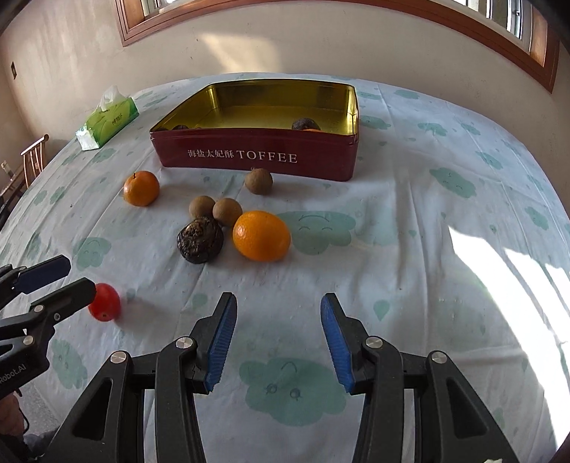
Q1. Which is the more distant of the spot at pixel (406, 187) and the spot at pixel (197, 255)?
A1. the spot at pixel (406, 187)

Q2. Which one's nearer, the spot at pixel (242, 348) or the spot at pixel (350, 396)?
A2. the spot at pixel (350, 396)

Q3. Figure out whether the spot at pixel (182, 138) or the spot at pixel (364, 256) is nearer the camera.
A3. the spot at pixel (364, 256)

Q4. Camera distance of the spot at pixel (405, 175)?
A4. approx. 0.222 m

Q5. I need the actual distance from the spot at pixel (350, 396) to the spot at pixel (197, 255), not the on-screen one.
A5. approx. 0.141 m

